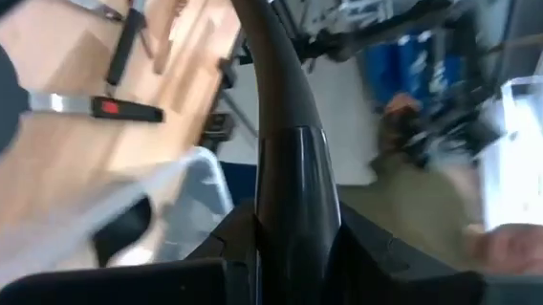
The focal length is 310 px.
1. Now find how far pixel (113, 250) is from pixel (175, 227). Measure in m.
0.125 meters
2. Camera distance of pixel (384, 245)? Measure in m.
0.070 meters
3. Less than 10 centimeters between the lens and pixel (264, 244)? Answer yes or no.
yes
